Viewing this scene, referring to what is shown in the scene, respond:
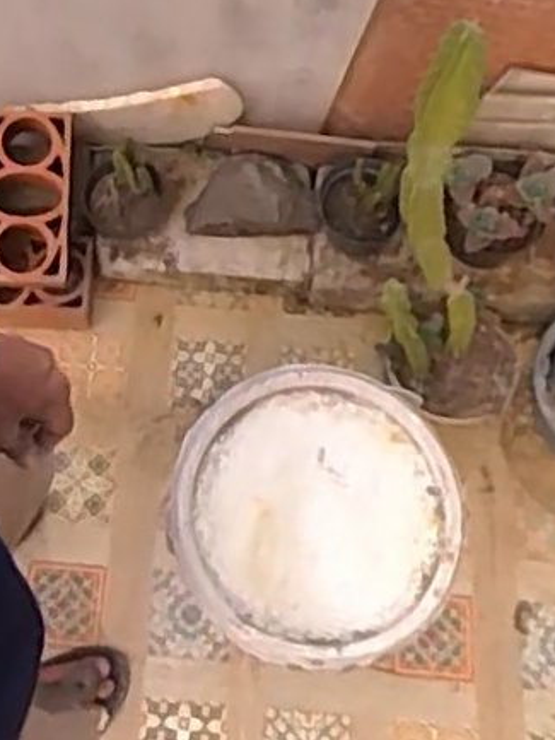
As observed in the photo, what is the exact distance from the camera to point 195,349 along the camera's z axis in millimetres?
1568

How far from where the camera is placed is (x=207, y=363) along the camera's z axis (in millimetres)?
1565

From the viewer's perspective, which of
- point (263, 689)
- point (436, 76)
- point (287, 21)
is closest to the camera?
point (436, 76)

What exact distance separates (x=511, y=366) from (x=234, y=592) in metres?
0.56

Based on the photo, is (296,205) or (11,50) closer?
(11,50)

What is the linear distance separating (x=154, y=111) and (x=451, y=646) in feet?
2.71

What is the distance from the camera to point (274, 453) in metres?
1.18

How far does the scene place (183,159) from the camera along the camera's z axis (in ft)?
5.13

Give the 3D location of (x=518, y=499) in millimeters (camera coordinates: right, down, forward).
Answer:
(330, 175, 1538)

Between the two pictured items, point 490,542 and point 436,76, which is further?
point 490,542

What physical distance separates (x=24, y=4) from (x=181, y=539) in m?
0.69

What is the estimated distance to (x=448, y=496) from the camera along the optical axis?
3.907 feet

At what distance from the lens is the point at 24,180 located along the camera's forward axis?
56.05 inches

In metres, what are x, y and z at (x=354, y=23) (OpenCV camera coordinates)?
(0.095, -0.425, 1.266)

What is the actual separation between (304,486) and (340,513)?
4.7cm

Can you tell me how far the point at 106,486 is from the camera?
150.9 centimetres

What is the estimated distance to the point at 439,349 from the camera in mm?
1470

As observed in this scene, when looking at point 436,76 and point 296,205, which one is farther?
point 296,205

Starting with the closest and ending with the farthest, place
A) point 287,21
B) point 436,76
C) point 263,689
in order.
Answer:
1. point 436,76
2. point 287,21
3. point 263,689

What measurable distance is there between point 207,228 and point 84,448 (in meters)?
0.36

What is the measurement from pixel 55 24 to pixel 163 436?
1.977ft

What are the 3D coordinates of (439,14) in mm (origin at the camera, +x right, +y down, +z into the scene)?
(196, -428, 1249)

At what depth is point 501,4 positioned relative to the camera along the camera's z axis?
48.08 inches
